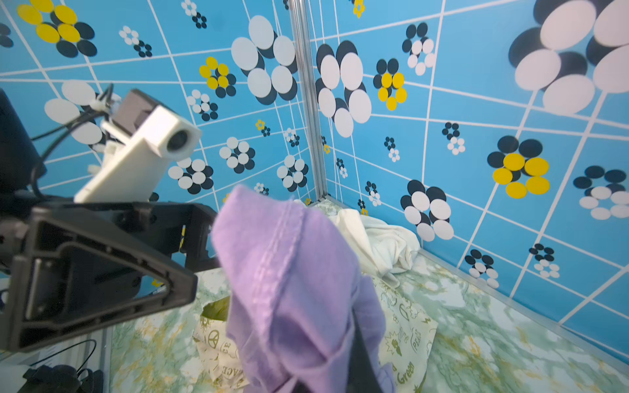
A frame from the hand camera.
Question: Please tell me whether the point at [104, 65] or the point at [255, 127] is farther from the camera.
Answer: point at [255, 127]

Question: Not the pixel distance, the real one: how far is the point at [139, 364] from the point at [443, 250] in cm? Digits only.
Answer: 76.1

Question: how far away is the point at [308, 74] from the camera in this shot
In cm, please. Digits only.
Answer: 75.4

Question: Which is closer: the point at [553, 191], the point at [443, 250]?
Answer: point at [553, 191]

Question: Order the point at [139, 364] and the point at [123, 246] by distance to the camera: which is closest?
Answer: point at [123, 246]

